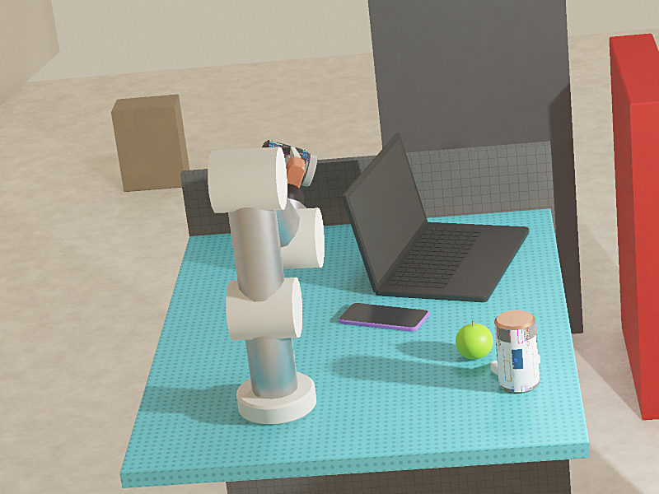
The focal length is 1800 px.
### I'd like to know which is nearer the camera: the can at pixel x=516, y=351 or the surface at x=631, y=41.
The can at pixel x=516, y=351.

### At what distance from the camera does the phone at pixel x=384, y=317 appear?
Approximately 320 cm.

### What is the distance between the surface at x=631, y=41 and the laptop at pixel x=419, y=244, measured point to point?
Approximately 151 cm.

